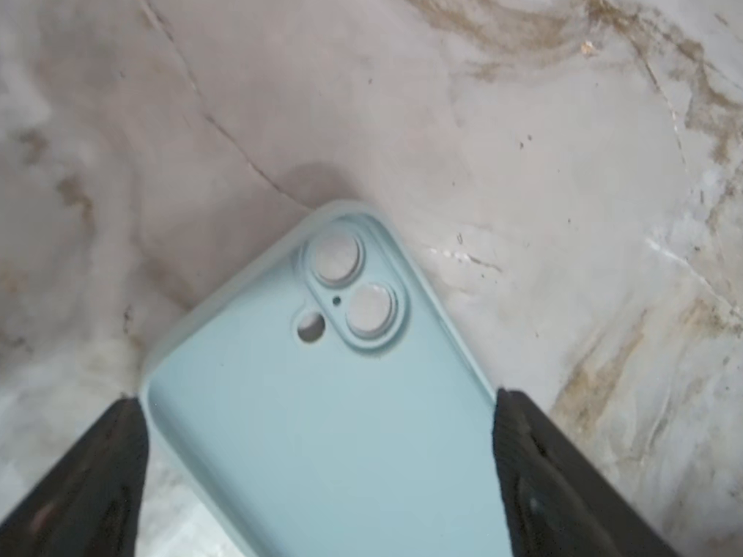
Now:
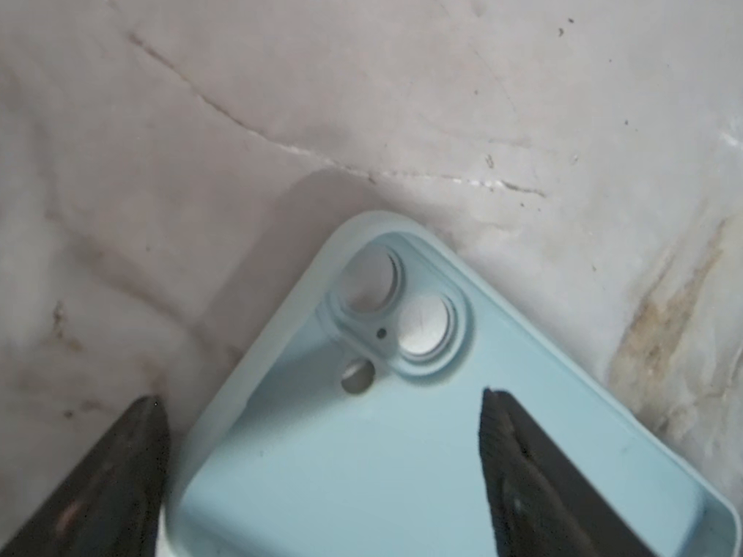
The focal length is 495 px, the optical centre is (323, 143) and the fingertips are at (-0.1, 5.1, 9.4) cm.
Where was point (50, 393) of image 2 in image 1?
[112, 376]
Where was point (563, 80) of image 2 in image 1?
[521, 182]
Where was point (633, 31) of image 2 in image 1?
[578, 150]
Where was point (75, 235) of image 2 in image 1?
[148, 256]
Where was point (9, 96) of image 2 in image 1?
[119, 149]
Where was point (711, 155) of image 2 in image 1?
[637, 255]
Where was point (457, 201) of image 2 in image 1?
[432, 267]
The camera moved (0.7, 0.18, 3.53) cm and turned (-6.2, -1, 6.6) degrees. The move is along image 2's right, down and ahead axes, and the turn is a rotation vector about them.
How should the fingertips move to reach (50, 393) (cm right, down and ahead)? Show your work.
In image 1: (112, 376)
Lens distortion: small
Without the rotation = (112, 376) rotated by (6.2, 1, -6.6) degrees = (155, 333)
Disparity in x = 155 - 50 = 105 px
Pixels from centre = 155 - 323 = -168 px
Depth = (focal length * move right - pixels from centre * move ahead) / disparity = (495 * 0.7 - (-168) * 3.53) / 105 = (346.5 - (-593.04)) / 105 = 939.54 / 105 = 8.9 cm
Right of the camera ~ -4.9 cm
Down from the camera ~ 4.2 cm
From the fingertips = (right, down, depth) - fingertips = (-4.9, 4.2, 8.9) - (-0.1, 5.1, 9.4) = (-4.8, -0.9, -0.5) cm
Would closing now pinch that exact spot? maybe
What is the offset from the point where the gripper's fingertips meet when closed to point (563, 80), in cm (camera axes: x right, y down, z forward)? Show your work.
In image 1: (521, 182)
Lens distortion: small
Without the rotation = (521, 182) rotated by (6.2, 1, -6.6) degrees = (531, 105)
Disparity in x = 531 - 563 = -32 px
Pixels from centre = 531 - 323 = 208 px
Depth = (focal length * move right - pixels from centre * move ahead) / disparity = (495 * 0.7 - 208 * 3.53) / (-32) = (346.5 - 734.24) / (-32) = -387.74 / (-32) = 12.1 cm
Right of the camera = (x - centre x) * depth / focal length = (563 - 323) * 12.1 / 495 = 5.9 cm
Down from the camera = (y - centre y) * depth / focal length = (80 - 143) * 12.1 / 495 = -1.5 cm
From the fingertips = (right, down, depth) - fingertips = (5.9, -1.5, 12.1) - (-0.1, 5.1, 9.4) = (6.0, -6.6, 2.7) cm
Would closing now pinch that exact spot? no
